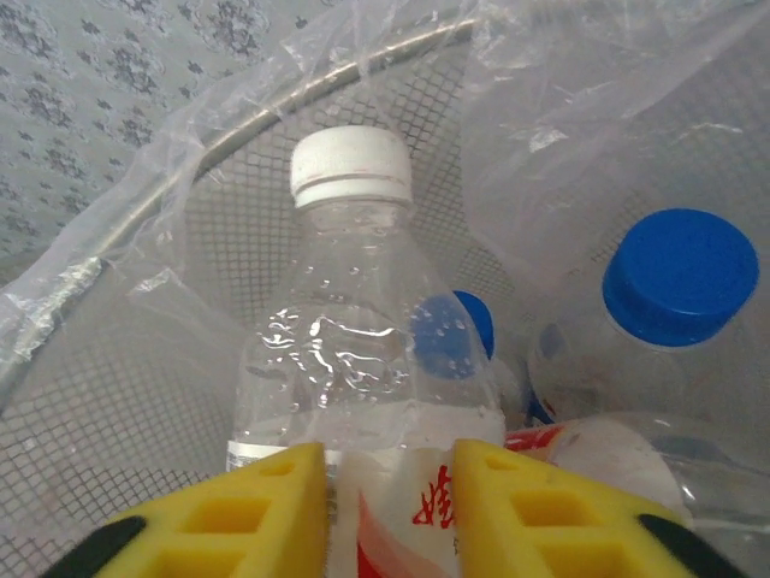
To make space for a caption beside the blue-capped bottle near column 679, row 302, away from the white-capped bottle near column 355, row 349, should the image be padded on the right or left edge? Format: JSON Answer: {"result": "right"}
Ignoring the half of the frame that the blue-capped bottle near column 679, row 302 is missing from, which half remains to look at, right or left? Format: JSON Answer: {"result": "right"}
